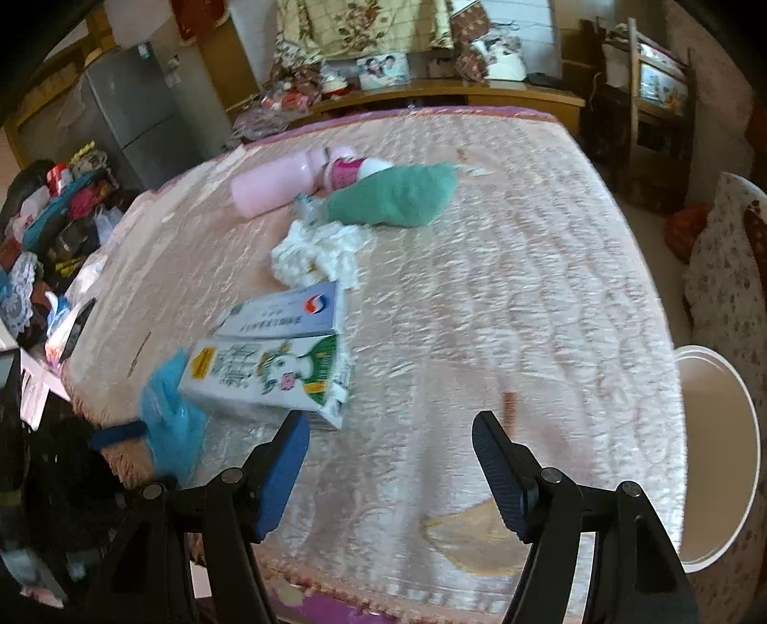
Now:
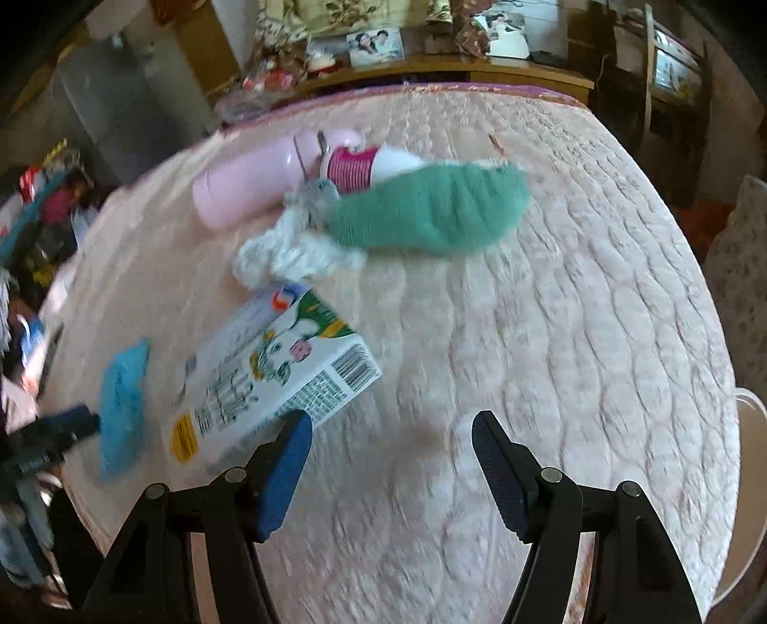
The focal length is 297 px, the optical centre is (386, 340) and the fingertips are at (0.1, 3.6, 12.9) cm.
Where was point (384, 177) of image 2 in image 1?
[364, 176]
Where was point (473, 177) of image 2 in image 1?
[417, 171]
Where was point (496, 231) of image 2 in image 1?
[434, 205]
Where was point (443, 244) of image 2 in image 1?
[400, 216]
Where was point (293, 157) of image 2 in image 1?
[306, 167]
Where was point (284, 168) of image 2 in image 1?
[299, 174]
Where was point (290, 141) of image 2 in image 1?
[304, 155]
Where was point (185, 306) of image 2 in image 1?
[219, 267]
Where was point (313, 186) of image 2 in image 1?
[318, 188]
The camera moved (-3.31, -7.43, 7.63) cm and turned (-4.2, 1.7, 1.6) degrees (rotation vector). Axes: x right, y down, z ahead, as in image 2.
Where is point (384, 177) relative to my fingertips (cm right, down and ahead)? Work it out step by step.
Same point in image 1: (364, 176)
Lens distortion: too large to triangulate
Depth by eye ≈ 19.3 cm
Right of the camera ≈ -0.1 cm
Down from the camera ≈ -11.9 cm
From the fingertips = (right, down, depth) - fingertips = (-0.1, -11.9, 19.3) - (0.1, 3.6, 12.9) = (-0.2, -15.5, 6.4) cm
Between the fingers? no
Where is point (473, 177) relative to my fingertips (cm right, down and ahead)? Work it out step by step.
Same point in image 1: (417, 171)
Lens distortion: too large to triangulate
Depth by eye ≈ 14.4 cm
Right of the camera ≈ 4.9 cm
Down from the camera ≈ -9.2 cm
From the fingertips = (right, down, depth) - fingertips = (4.9, -9.2, 14.4) - (0.1, 3.6, 12.9) = (4.8, -12.8, 1.5) cm
Between the fingers? no
